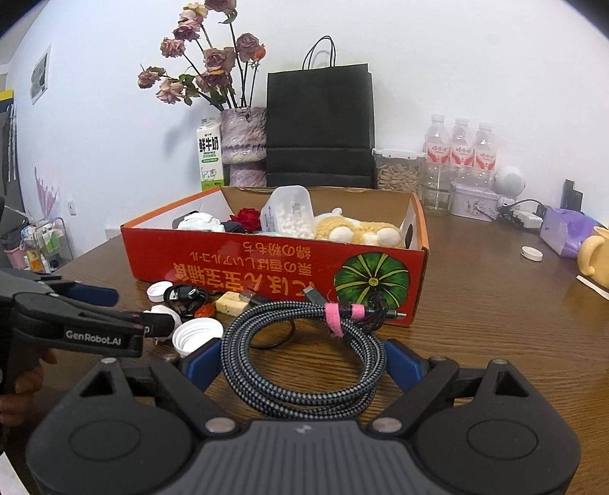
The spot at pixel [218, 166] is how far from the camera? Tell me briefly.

73.5cm from the camera.

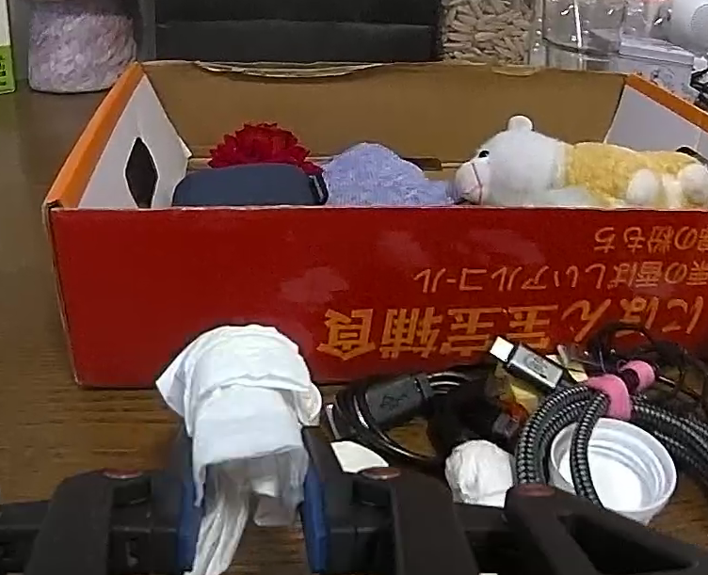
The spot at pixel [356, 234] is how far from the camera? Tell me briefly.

22.2cm from the camera.

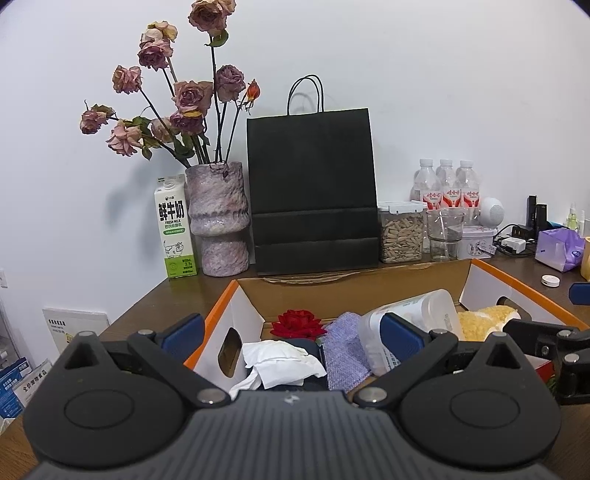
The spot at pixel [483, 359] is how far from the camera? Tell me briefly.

6.6cm from the camera.

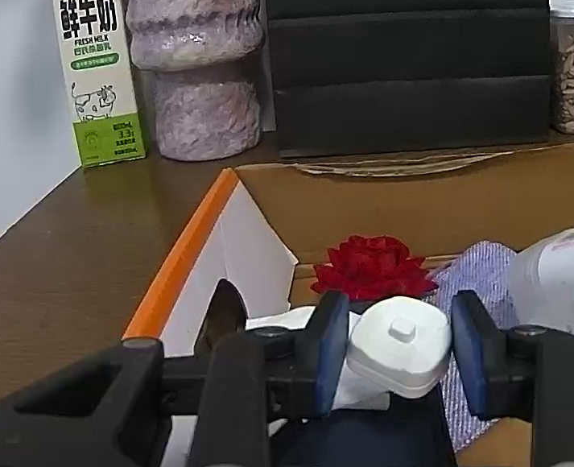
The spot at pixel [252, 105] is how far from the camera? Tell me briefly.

59.9cm from the camera.

